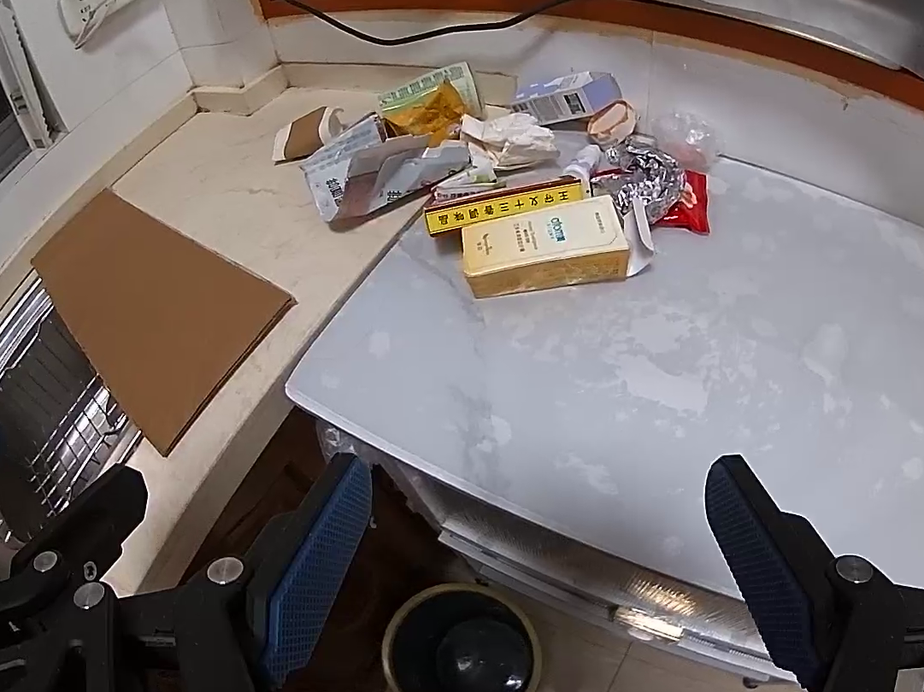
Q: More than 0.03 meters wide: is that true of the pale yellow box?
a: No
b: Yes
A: b
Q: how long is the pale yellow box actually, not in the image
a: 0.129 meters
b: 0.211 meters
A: a
